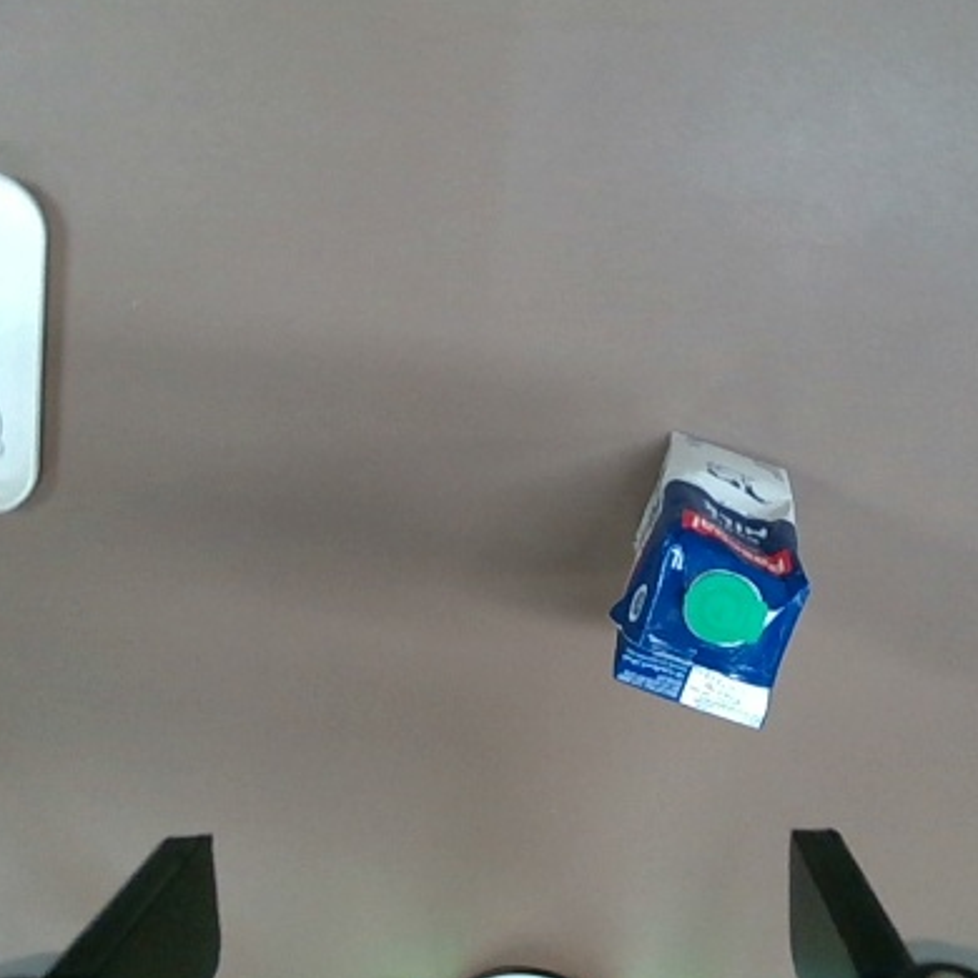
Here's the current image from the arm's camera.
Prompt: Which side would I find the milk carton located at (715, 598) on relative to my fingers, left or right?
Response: Right.

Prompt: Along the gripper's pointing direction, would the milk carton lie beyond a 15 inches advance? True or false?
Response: False.

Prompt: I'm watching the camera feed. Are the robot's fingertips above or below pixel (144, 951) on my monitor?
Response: Above.

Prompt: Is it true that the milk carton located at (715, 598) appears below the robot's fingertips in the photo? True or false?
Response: False.

